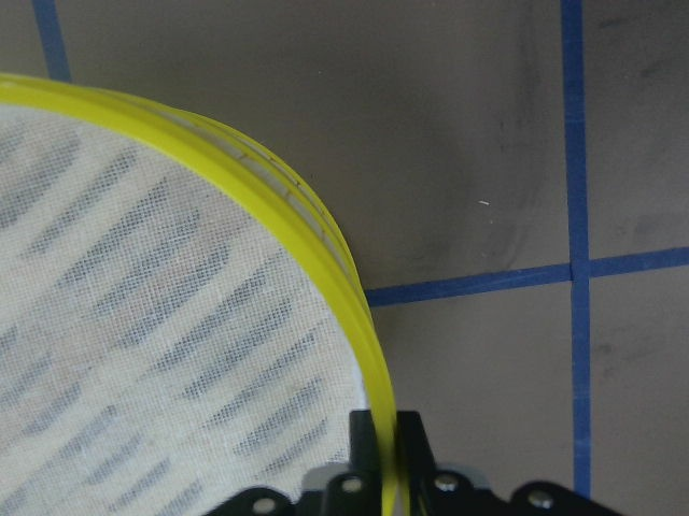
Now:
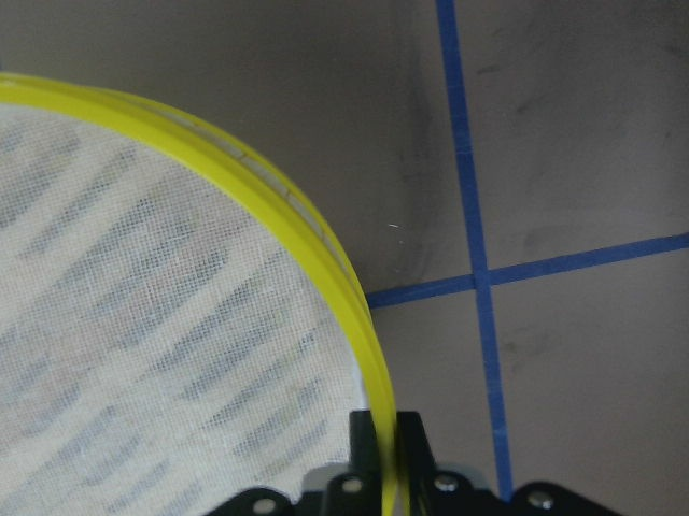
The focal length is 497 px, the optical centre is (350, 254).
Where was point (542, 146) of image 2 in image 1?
[667, 118]
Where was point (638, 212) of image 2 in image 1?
out of view
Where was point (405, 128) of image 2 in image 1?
[508, 88]
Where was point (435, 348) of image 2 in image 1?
[519, 345]
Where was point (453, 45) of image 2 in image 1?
out of view
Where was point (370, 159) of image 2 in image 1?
[465, 123]
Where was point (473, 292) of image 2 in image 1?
[568, 284]
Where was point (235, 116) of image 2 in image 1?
[312, 65]
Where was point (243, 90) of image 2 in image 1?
[324, 35]
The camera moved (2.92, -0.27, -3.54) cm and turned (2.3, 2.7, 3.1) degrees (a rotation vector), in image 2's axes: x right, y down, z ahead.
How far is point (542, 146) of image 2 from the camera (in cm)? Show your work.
Same point in image 1: (667, 118)
Lens distortion: small
Corrected for the turn = (667, 118) rotated by (-2.3, -2.7, -3.1) degrees = (625, 127)
Disparity in x = 625 - 542 = 83 px
Pixels from centre = 625 - 350 = 275 px
Depth = (focal length * move right - pixels from centre * move ahead) / disparity = (497 * 2.92 - 275 * (-3.54)) / 83 = (1451.24 - (-973.5)) / 83 = 2424.74 / 83 = 29.2 cm
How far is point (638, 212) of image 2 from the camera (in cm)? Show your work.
Same point in image 1: out of view, so can't triangulate
Depth by eye: about 30.0 cm
